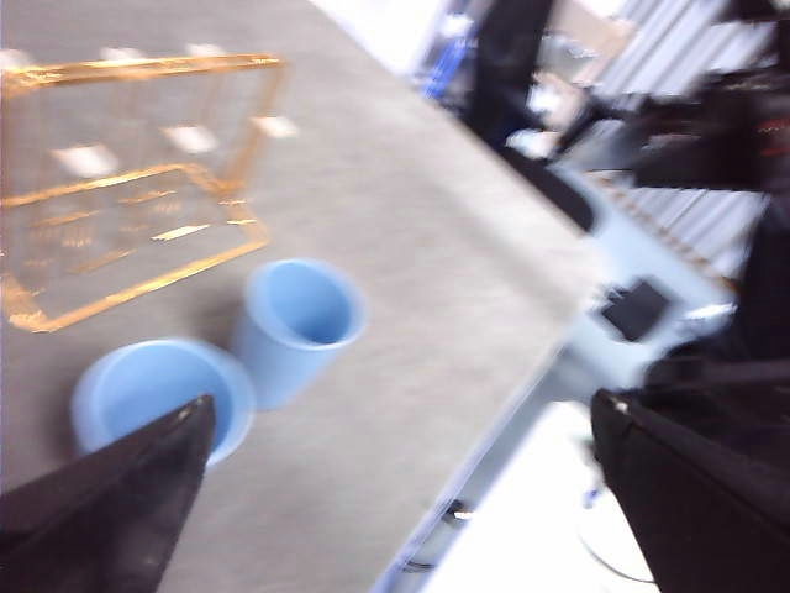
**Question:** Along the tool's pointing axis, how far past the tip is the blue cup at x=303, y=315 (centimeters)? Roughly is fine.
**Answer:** Something like 32 cm.

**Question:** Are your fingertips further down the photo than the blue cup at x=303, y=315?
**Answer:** Yes.

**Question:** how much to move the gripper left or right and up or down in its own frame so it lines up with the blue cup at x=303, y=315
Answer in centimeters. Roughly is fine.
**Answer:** Go 8 cm left and 11 cm down.

